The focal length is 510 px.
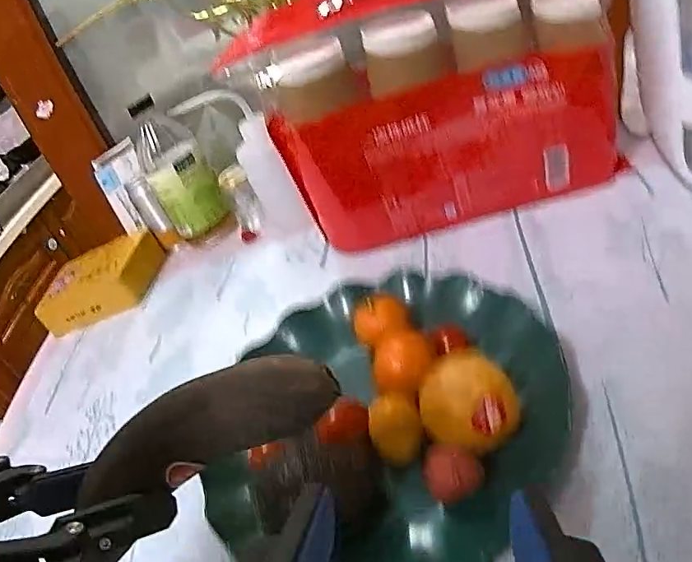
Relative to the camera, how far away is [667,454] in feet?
0.725

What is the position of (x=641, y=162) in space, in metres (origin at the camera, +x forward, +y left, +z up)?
(0.430, -0.286, 0.130)

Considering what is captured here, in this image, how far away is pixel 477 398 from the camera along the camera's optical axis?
24.5 cm

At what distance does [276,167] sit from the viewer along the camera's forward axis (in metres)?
0.507

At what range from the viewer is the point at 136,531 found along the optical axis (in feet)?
0.539

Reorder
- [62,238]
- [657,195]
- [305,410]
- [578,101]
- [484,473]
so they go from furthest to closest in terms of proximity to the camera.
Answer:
[62,238] > [657,195] > [578,101] > [484,473] > [305,410]

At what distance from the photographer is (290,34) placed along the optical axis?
34.3 cm

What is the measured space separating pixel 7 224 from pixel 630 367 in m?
1.687

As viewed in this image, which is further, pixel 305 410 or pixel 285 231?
pixel 285 231

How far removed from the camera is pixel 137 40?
22.18 inches

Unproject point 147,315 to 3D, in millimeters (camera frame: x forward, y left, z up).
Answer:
(540, 226, -32)

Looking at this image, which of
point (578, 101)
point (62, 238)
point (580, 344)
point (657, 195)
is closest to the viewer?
point (580, 344)

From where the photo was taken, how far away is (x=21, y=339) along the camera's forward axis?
1.269 metres

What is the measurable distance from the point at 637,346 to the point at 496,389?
116mm

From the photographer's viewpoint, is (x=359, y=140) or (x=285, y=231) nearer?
(x=359, y=140)

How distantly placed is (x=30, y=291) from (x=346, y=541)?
58.42 inches

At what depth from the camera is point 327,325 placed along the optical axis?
381 millimetres

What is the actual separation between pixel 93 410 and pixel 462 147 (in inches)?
16.55

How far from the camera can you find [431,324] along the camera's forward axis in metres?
0.351

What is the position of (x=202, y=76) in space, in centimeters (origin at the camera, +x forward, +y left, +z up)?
(60.0, 19.1, 26.9)

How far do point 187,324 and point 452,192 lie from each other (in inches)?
11.28

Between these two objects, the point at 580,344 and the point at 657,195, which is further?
the point at 657,195

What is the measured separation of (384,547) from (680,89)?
394 mm
